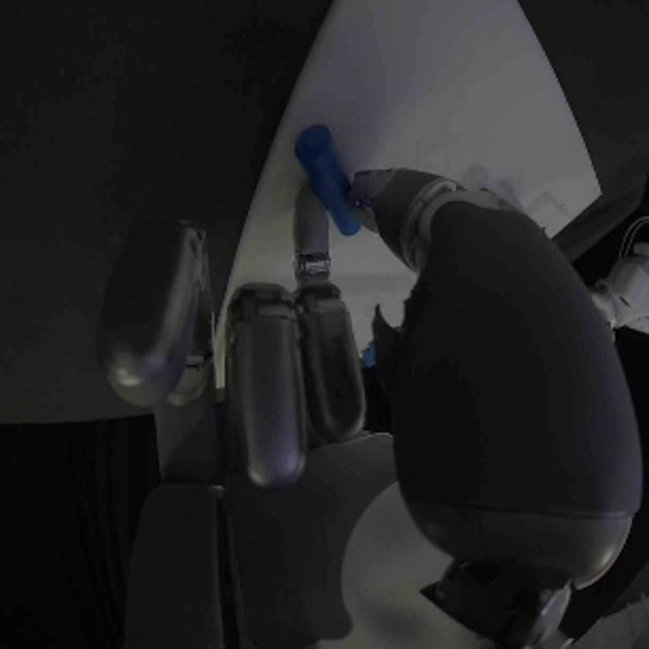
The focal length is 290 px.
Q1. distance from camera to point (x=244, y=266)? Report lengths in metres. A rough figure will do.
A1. Around 0.14 m.

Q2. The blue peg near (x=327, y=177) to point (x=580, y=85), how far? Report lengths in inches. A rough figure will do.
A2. Around 6 in.

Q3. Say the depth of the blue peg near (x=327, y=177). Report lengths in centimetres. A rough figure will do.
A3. Around 10 cm.

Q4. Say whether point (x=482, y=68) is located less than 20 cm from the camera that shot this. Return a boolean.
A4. True

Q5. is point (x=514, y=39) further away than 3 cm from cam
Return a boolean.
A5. True

